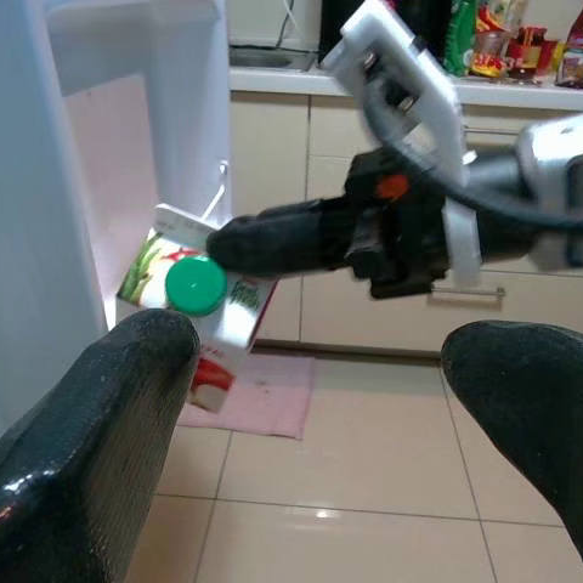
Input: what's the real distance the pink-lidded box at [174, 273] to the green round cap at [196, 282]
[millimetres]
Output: 10 millimetres
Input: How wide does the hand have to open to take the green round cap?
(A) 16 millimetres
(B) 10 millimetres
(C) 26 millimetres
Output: (C) 26 millimetres
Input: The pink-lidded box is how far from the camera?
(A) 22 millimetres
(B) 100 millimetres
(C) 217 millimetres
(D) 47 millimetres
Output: (C) 217 millimetres
